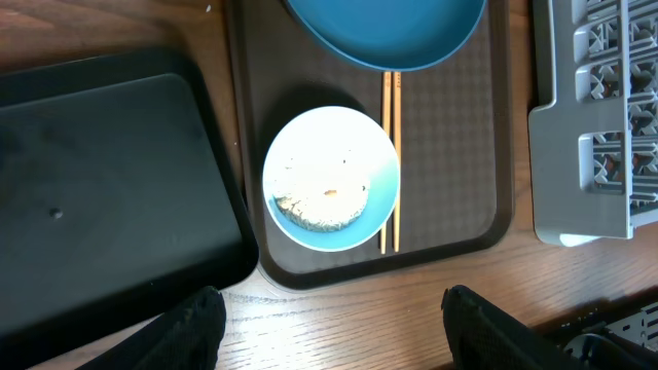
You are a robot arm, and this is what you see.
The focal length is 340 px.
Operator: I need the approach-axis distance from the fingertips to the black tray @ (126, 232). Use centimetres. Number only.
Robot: 15.7
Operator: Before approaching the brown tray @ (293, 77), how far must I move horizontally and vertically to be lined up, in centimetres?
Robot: 3.5 to the left; 2.6 up
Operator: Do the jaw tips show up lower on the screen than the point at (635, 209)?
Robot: yes
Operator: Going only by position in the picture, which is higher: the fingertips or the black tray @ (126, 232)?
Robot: the black tray @ (126, 232)
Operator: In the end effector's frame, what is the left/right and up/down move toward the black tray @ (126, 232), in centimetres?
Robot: 16.8 to the left; 8.2 down
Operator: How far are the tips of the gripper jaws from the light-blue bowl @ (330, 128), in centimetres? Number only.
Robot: 21.5
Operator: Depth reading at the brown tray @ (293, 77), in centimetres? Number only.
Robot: 30.9
